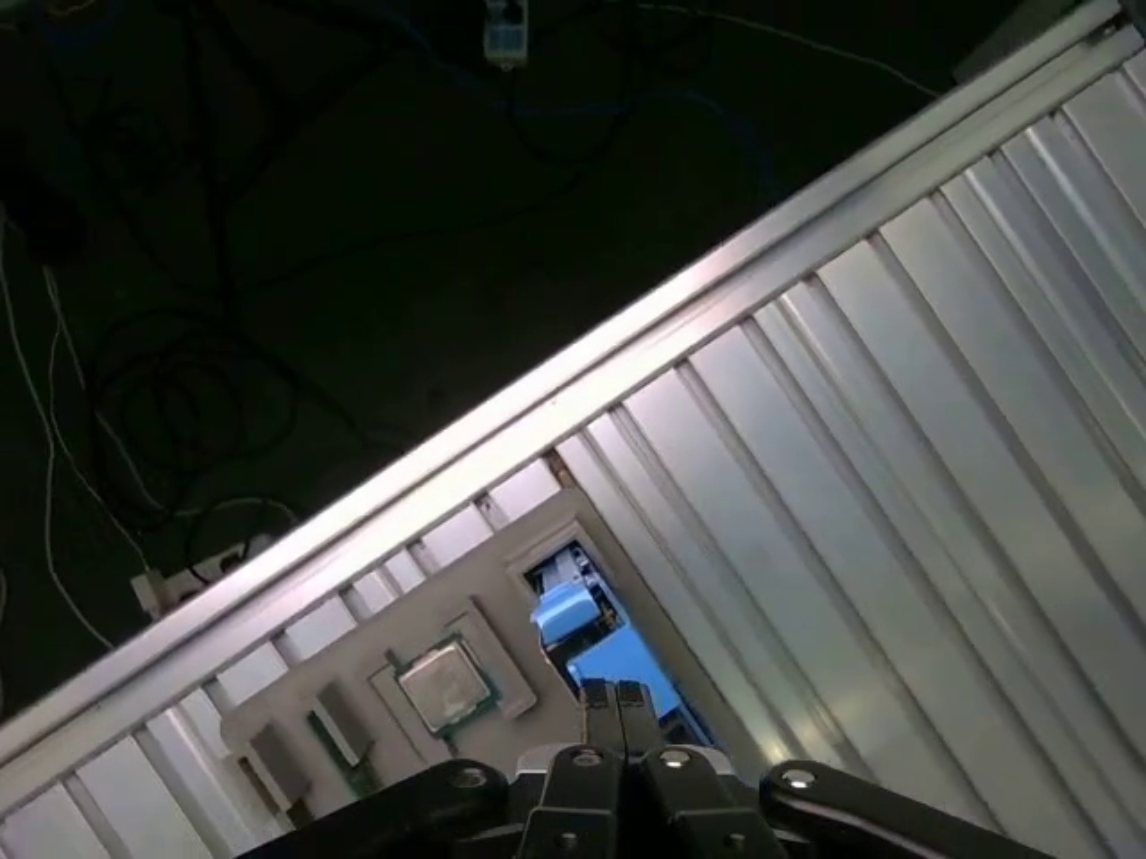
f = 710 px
I need the width of the processor chip. (in cm)
3.3

Please report the distance between the lens and the processor chip. (in cm)
32.6

